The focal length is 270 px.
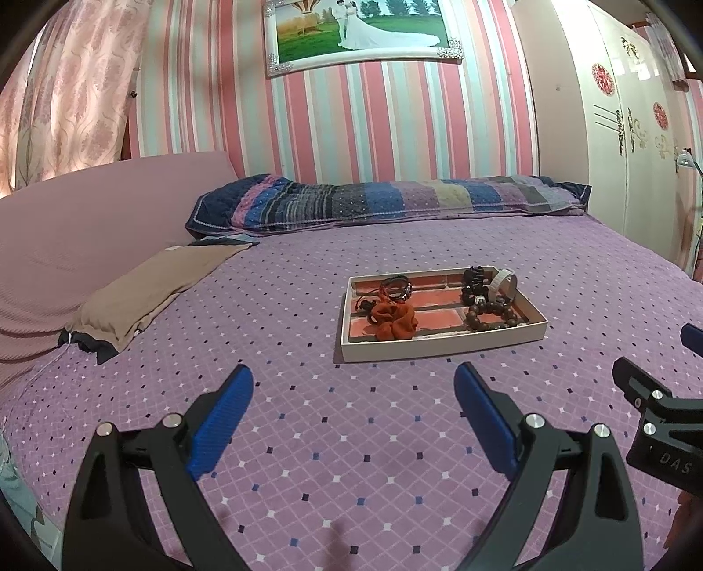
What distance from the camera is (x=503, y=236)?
850mm

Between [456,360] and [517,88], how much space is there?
209.0cm

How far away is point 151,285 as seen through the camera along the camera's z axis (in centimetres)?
68.7

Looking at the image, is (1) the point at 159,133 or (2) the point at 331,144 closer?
(1) the point at 159,133

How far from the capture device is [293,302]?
587mm

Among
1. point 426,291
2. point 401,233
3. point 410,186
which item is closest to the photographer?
point 426,291

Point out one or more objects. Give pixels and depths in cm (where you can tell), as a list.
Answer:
- rust-orange scrunchie [393, 321]: 42.4 cm
- dark cord bracelet [397, 289]
- shallow white tray [444, 345]: 36.6 cm

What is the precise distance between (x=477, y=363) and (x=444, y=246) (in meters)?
0.525

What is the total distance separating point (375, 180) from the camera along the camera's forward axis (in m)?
1.732

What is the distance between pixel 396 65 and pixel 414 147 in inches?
24.61

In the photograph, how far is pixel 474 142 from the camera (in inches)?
60.38

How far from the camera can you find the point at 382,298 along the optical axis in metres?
0.523

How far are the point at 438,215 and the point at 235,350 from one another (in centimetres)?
102.2

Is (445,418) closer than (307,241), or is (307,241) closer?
(445,418)

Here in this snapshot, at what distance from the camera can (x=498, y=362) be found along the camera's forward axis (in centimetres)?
33.9

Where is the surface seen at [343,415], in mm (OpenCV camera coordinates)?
(-9, 150, 294)

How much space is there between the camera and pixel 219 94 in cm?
149.6

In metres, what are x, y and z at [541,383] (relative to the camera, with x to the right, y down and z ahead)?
(0.254, 0.128, 0.279)
